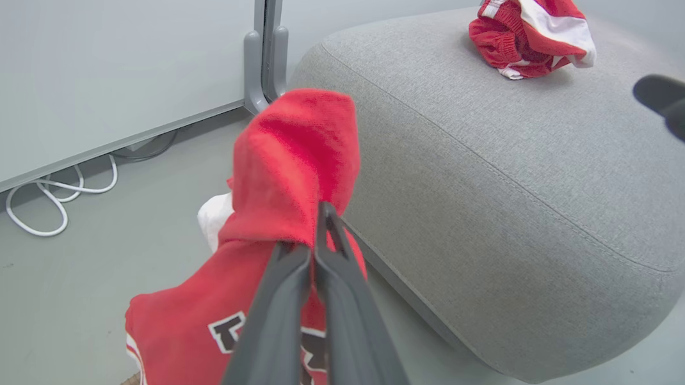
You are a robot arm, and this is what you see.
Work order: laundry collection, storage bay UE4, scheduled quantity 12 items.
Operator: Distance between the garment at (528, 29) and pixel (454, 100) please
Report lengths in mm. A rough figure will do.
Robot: 126 millimetres
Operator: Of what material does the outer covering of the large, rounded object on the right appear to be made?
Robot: Woven grey fabric
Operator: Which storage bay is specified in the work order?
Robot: The specified storage bay is UE4.
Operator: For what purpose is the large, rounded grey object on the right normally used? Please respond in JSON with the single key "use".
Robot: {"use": "sitting"}
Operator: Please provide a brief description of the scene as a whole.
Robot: A dark gripper is positioned over a red garment with white details and dark lettering, near a large grey upholstered seat. Another red and white item of clothing rests on top of the seat. A pale panel stands to the left, with a white cable lying on the grey floor beside it.
